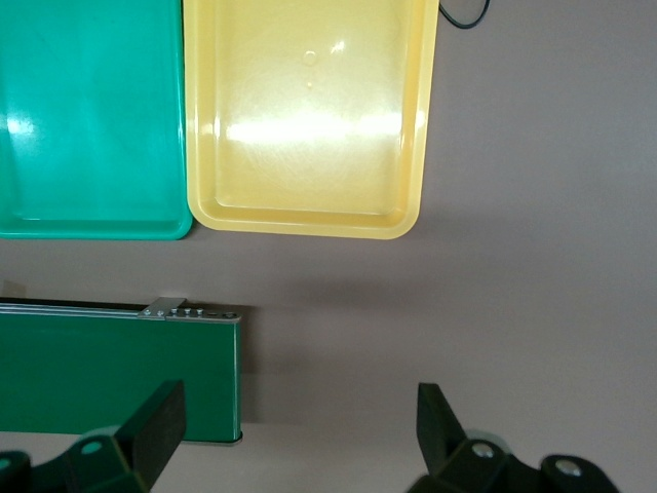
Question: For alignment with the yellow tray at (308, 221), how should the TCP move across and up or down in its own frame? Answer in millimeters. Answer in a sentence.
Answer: It's 13 mm left and 56 mm up in the gripper's frame.

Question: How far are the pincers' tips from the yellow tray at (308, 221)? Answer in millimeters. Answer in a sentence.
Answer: The distance separating the yellow tray at (308, 221) from the fingertips is 314 mm.

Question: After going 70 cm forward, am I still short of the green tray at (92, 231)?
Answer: no

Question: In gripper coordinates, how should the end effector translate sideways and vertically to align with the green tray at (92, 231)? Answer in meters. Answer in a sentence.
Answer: It's 0.268 m left and 0.044 m up in the gripper's frame.

